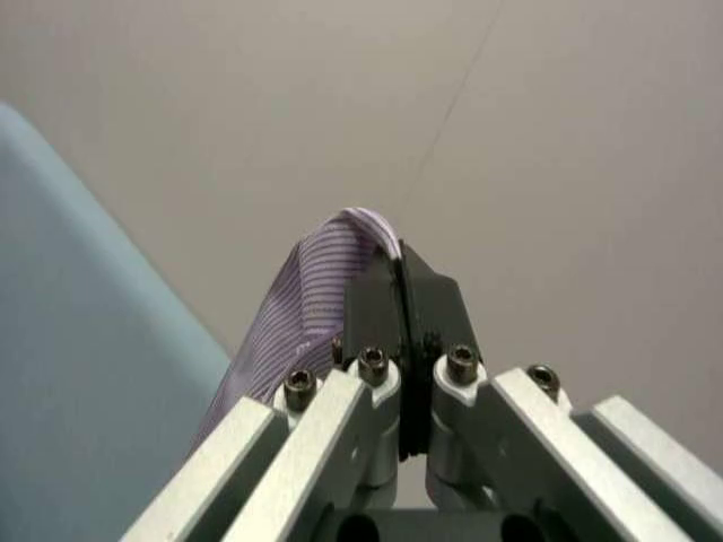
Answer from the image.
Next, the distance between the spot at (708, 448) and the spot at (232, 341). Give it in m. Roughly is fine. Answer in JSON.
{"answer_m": 0.70}
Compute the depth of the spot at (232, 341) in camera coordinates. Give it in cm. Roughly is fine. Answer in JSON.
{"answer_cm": 68}
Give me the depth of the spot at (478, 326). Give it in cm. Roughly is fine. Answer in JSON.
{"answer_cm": 55}
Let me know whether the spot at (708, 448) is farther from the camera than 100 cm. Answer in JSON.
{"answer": false}
